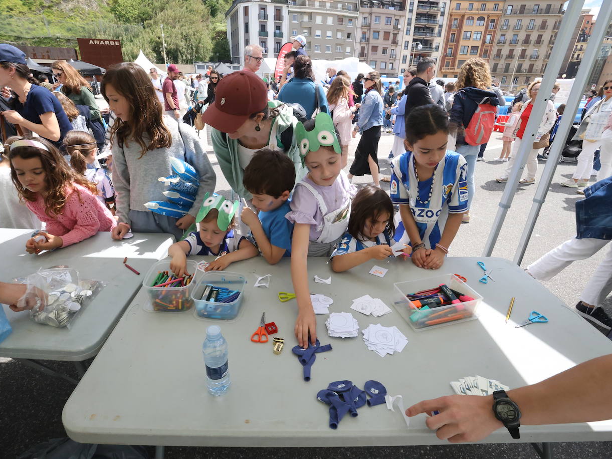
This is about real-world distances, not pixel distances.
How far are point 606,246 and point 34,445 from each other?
5201 mm

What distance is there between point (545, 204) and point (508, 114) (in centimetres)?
569

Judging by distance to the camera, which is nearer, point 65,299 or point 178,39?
point 65,299

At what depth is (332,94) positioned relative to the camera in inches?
176

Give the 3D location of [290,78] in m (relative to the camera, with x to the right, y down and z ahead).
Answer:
(-0.18, -1.72, 3.58)

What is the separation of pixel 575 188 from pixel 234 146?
585cm

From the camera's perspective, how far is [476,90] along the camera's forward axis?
3.51 m

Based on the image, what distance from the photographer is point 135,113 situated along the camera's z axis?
1613mm

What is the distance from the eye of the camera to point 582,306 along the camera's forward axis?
7.72 feet

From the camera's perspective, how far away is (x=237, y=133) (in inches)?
63.0

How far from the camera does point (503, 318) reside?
4.01ft

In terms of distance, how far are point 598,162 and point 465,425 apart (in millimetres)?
7603

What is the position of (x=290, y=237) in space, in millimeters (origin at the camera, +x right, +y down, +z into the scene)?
(-78, 40, 1506)

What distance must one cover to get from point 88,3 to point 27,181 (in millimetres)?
71008

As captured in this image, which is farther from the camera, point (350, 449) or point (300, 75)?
point (300, 75)

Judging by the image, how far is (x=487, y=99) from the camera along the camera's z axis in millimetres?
3490

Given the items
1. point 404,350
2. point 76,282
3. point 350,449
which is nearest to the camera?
point 404,350

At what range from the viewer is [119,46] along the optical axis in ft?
73.4

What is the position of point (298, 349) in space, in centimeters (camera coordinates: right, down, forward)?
(-3, 39, 103)

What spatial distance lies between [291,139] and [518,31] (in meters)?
59.2

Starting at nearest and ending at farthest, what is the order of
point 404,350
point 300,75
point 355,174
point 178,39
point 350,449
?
point 404,350
point 350,449
point 300,75
point 355,174
point 178,39

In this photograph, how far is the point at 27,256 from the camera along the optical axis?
1.52 metres

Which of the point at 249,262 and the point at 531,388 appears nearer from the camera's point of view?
the point at 531,388
